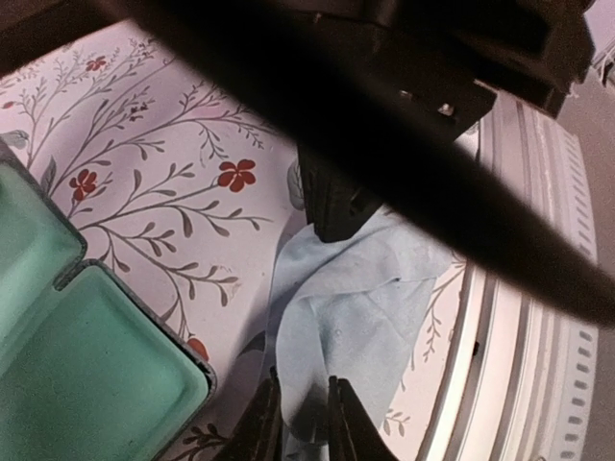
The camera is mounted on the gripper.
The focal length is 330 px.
Tell me if pixel [560, 383] is nearer to the camera than 0.3 m.
yes

Checking: how far is pixel [484, 154] from my camera right now? I need it in meters. Number only.
0.189

Depth estimate for pixel [374, 345], please. I need it in meters. Number only.
0.121

0.07 m — is pixel [110, 154] closer than that to the camera?
no

Would you say pixel [440, 331] sits under 0.2 m away from the camera?
yes

Give me the depth of pixel [549, 149]. I need it in meters. Number only.
0.212

How far back from the lens is pixel [561, 185]? I need it in meters. Number only.
0.198

Estimate, in the real 3D scene, the distance from pixel [560, 383] to pixel [374, 345]. I need it in meters. Number only.
0.129

